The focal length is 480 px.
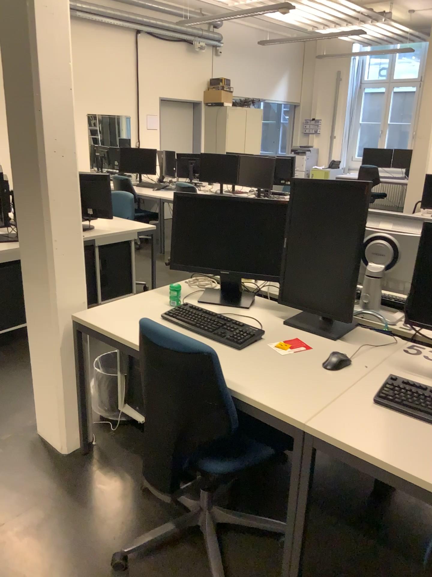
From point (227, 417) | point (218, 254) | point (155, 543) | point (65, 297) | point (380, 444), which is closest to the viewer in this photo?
point (380, 444)

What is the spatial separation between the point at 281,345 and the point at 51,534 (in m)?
1.16

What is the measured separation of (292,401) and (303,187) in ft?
3.11

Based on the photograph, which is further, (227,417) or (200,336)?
(200,336)

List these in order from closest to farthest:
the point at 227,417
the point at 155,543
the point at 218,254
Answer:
1. the point at 227,417
2. the point at 155,543
3. the point at 218,254

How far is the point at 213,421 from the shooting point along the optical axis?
148 centimetres

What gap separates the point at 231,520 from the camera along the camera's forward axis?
1793mm

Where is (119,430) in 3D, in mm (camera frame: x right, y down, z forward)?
(-496, 766, 2480)

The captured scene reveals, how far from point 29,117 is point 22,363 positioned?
6.03 ft

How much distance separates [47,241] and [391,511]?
73.4 inches

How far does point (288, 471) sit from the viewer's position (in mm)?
1759

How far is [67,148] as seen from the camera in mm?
1982

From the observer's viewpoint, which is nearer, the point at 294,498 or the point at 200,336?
the point at 294,498

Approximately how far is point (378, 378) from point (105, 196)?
3.08 metres

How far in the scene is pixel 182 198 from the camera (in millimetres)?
2287

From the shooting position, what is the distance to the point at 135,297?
7.63 ft

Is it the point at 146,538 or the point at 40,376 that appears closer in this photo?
the point at 146,538

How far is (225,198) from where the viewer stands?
7.25ft

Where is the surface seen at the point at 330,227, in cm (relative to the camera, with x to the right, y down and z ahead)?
(47, -22, 194)

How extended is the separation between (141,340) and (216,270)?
82 cm

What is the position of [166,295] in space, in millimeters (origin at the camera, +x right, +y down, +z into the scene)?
(-237, 64, 2336)

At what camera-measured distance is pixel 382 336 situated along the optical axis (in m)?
2.01

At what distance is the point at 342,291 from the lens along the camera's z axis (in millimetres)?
1943
